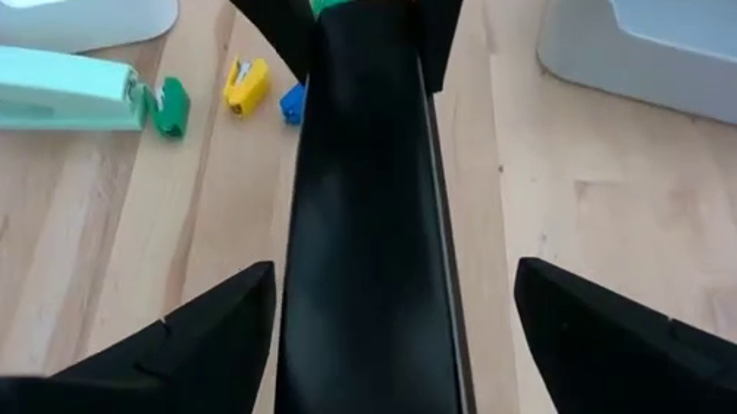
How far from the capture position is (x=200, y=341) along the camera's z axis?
6.7 cm

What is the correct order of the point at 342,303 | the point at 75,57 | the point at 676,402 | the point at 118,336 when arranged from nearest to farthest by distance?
the point at 676,402
the point at 342,303
the point at 118,336
the point at 75,57

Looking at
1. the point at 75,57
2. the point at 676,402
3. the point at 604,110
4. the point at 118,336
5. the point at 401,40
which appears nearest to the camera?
the point at 676,402

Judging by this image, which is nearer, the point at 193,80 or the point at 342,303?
the point at 342,303

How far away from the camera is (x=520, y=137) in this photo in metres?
0.315

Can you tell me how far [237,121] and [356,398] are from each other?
26.7 centimetres

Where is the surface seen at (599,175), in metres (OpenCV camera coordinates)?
(0.146, -0.020, 0.305)

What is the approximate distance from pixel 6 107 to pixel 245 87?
0.158 meters

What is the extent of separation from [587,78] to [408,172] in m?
0.266

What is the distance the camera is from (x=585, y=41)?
11.54 inches

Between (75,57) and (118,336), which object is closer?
(118,336)

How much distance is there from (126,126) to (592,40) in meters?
0.298

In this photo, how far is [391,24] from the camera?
0.465 ft

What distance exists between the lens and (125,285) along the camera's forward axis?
0.884ft

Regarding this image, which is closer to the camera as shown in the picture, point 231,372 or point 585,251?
point 231,372

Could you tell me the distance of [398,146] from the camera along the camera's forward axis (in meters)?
0.112

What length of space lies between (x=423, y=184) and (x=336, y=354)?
41 millimetres

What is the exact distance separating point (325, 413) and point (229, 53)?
310mm

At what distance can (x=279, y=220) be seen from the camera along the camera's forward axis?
0.944 feet

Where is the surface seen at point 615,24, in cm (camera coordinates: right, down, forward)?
(14.1, -10.4, 27.3)

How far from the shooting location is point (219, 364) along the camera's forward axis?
0.238 feet

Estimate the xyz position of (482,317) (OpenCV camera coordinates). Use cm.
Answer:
(6.3, 6.2, 26.9)

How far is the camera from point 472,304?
0.272 meters
